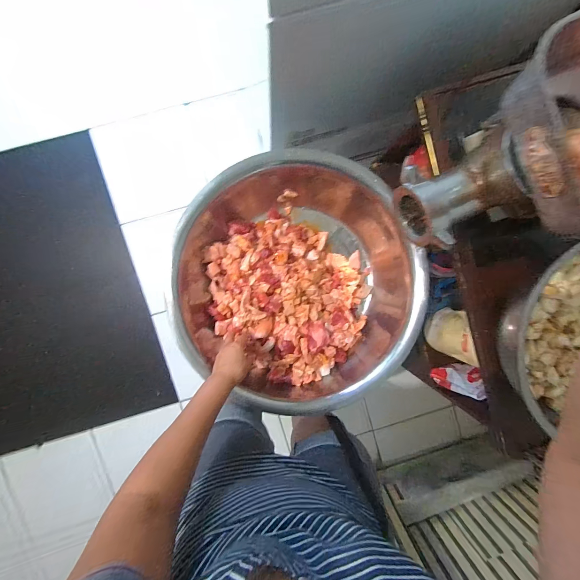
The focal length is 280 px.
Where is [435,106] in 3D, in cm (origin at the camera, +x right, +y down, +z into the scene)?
(26.4, -33.2, 51.4)

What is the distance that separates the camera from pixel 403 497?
3.840ft

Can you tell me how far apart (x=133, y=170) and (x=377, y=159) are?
39.32 inches

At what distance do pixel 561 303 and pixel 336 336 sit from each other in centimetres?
44.2

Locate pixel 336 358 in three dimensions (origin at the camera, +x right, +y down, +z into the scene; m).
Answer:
(0.126, 0.185, 0.768)

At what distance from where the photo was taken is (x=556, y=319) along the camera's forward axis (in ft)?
1.690

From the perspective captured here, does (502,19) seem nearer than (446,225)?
No

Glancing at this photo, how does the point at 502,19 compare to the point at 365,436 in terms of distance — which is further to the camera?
the point at 365,436

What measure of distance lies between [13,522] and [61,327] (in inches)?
35.41

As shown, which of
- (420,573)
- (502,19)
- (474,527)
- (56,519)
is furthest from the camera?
(56,519)

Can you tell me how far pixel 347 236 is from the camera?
2.648 ft

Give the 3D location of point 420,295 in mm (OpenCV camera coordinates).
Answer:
(315, 13, 684)

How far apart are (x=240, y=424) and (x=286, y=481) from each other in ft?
0.555

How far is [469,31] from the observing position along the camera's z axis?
0.682 metres

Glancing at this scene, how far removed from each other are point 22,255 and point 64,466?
40.50 inches

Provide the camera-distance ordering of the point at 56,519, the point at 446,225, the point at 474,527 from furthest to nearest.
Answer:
the point at 56,519 → the point at 474,527 → the point at 446,225

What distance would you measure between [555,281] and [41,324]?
5.863 ft

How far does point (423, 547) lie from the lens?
3.420 feet

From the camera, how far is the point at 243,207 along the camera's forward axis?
814 millimetres

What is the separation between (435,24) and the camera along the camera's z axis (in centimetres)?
71.0

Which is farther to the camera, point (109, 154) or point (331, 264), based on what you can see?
point (109, 154)

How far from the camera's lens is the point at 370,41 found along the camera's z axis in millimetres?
773

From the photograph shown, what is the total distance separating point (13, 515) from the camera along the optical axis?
50.88 inches
